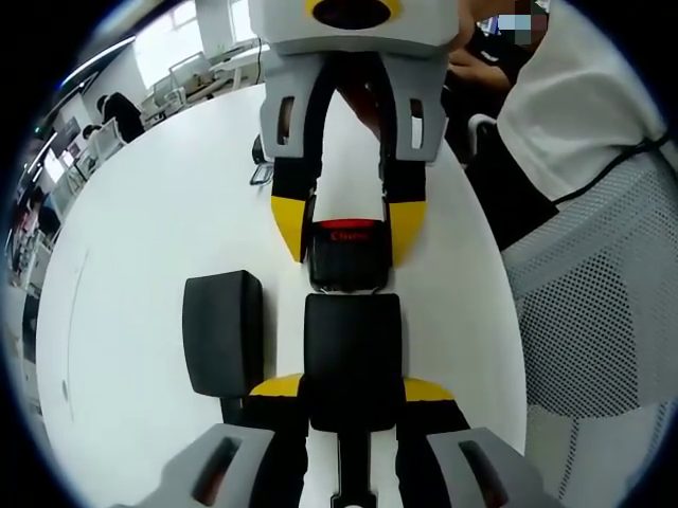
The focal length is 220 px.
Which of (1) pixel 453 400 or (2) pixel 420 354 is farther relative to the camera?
(2) pixel 420 354

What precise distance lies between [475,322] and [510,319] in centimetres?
3.3

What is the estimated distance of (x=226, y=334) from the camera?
4.11 inches

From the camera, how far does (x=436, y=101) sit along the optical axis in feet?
0.277

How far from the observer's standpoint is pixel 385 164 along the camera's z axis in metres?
0.111

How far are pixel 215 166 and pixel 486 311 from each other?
299 mm

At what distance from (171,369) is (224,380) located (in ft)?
0.223

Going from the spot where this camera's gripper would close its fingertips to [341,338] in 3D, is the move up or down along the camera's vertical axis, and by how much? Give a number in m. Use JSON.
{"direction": "up", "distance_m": 0.027}

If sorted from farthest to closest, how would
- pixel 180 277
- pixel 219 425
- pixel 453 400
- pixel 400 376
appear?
pixel 180 277, pixel 400 376, pixel 453 400, pixel 219 425

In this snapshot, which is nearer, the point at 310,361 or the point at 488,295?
the point at 310,361

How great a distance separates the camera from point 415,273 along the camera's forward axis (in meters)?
0.148

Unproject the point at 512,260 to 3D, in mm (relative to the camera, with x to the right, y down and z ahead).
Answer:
(133, -7, 148)

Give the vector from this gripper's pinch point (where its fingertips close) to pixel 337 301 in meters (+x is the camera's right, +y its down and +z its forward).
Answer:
(-0.009, -0.043, -0.008)

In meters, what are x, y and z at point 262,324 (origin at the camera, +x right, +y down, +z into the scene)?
(-0.054, 0.034, 0.130)

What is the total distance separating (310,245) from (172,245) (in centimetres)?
14.3

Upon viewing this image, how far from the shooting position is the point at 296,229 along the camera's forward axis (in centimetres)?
12.9

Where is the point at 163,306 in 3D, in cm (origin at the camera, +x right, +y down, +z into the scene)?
(-15.1, 3.0, 13.5)

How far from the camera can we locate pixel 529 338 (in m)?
0.126

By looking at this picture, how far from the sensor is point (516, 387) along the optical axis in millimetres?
109

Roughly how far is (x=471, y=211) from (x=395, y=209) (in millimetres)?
103

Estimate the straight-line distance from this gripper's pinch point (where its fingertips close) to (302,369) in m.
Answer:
0.031

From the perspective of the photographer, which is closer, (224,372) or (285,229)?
(224,372)

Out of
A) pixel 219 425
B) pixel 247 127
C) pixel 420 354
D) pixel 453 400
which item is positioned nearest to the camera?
pixel 219 425

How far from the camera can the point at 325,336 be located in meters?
0.101

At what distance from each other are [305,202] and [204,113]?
420mm

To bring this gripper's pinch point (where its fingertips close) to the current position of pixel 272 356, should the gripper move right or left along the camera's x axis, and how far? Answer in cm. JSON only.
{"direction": "left", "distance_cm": 5.0}

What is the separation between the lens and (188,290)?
0.113m
